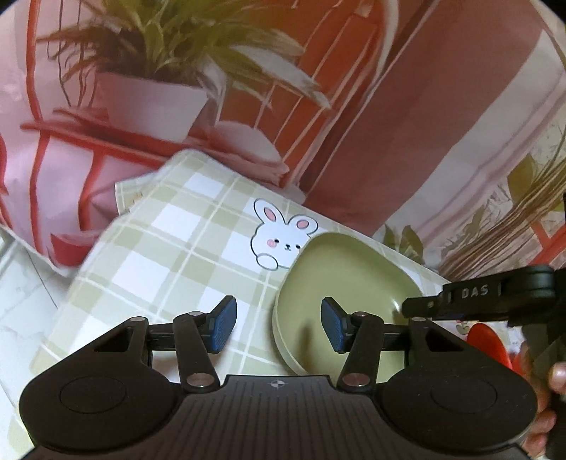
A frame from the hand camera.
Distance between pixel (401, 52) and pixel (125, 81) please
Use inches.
Approximately 11.1 in.

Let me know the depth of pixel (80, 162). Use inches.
Approximately 12.0 in.

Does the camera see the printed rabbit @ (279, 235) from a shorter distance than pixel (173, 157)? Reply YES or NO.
YES.

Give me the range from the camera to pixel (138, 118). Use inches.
Approximately 10.4 in.

